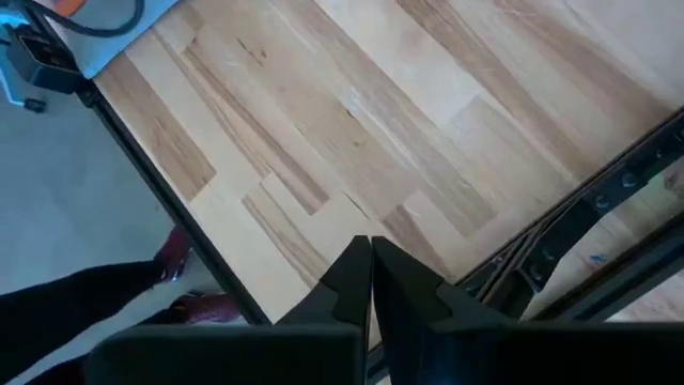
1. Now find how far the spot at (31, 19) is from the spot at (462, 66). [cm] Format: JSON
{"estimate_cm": 48.5}
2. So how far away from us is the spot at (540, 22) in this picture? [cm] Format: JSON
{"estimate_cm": 25.9}
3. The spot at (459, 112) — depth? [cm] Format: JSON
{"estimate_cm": 27.7}
